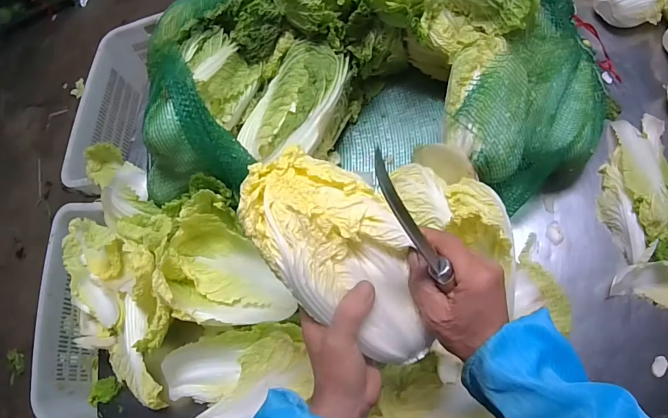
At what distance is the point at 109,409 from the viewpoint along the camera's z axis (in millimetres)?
573

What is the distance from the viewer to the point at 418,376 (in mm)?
515

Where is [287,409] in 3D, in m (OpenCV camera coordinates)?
(-0.037, 0.160, 0.311)

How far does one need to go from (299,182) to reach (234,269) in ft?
1.009

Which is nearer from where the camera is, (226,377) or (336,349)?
(336,349)

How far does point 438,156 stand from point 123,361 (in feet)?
1.803

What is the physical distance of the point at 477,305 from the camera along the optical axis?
0.294 meters

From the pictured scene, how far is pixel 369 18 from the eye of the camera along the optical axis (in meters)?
0.602

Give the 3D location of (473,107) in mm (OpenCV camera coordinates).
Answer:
(188, -138, 539)

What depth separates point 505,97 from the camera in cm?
52.7

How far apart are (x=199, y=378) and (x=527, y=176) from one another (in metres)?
0.522

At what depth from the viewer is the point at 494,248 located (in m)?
0.475

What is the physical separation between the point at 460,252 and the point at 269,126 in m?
0.371

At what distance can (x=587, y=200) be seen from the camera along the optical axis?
0.573m

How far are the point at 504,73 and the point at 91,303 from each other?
0.709 metres

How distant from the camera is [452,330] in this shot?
302 millimetres

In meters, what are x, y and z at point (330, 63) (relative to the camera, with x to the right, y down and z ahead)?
(-0.005, -0.218, 0.607)

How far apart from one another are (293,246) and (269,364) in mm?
274

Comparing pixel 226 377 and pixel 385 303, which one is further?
pixel 226 377

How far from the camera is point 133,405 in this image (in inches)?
22.38

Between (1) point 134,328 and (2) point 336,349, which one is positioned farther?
(1) point 134,328
